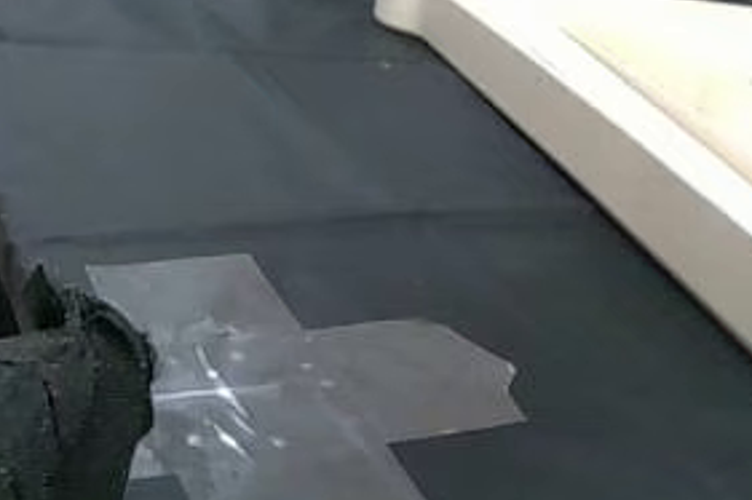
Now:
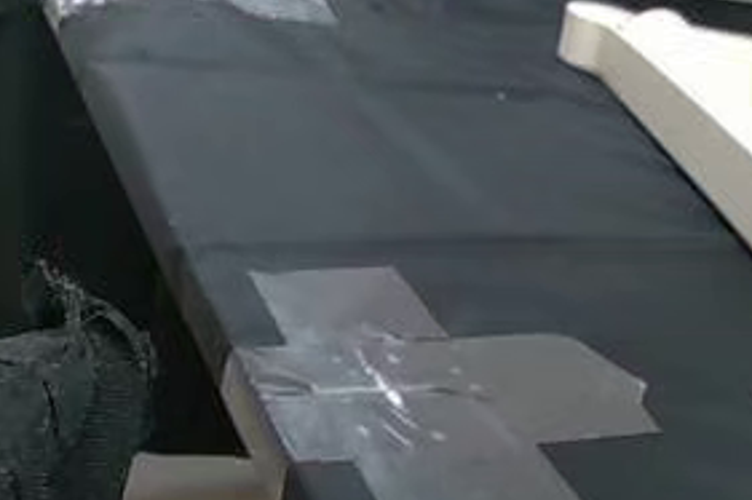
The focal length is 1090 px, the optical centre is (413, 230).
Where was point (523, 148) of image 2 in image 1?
[404, 118]
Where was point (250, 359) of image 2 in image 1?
hidden
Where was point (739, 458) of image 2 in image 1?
[610, 446]
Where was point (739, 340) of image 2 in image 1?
[620, 315]
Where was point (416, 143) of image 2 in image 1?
[288, 117]
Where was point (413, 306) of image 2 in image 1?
[265, 296]
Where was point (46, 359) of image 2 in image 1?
on the gripper
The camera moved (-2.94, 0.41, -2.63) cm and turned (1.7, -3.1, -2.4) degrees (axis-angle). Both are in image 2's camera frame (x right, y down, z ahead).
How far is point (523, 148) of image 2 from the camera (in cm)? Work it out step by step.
Match in image 1: (404, 118)
Lens distortion: small
Without the rotation = (404, 118) rotated by (-1.7, 3.1, 2.4) degrees = (467, 151)
Parallax in x = 467 - 523 = -56 px
Pixels from centre = 467 - 413 = 54 px
Depth = (focal length * move right - pixels from centre * move ahead) / parallax = (1090 * (-2.94) - 54 * (-2.63)) / (-56) = (-3204.6 - (-142.02)) / (-56) = -3062.58 / (-56) = 54.7 cm
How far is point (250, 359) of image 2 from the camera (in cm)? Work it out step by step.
Match in image 1: hidden, so can't triangulate
Estimated depth ≈ 33.0 cm
